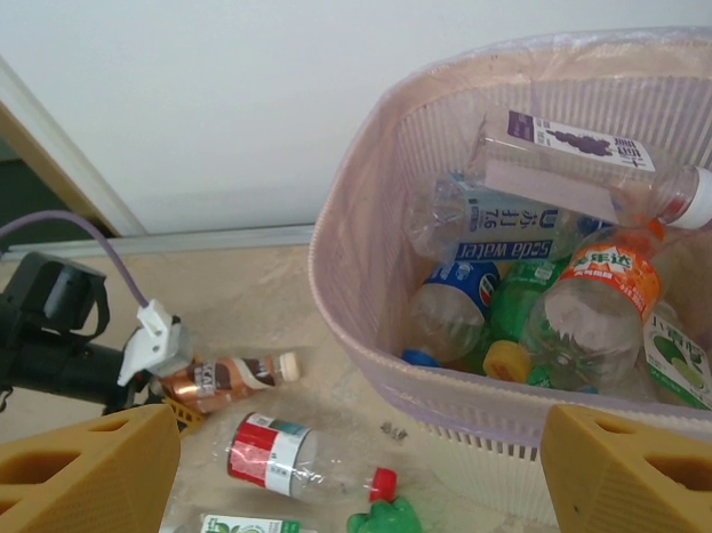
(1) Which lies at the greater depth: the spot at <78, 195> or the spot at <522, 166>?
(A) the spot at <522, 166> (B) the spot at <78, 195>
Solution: B
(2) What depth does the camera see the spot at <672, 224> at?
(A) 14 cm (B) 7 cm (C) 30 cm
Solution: C
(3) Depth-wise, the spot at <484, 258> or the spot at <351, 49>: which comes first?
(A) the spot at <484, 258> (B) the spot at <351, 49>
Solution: A
